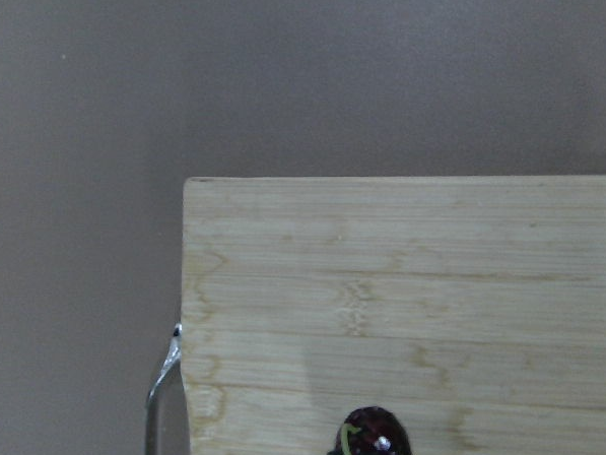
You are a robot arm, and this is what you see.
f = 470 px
the point at (585, 55) / the point at (403, 237) distance (centimetres) = 11.0
dist the point at (564, 293) to the point at (150, 364) (centimetres) = 17.8
3D dist the point at (524, 256) to the point at (291, 152) (centimetres) = 10.5
sensor-to-point at (585, 55) distance (centimetres) = 19.3
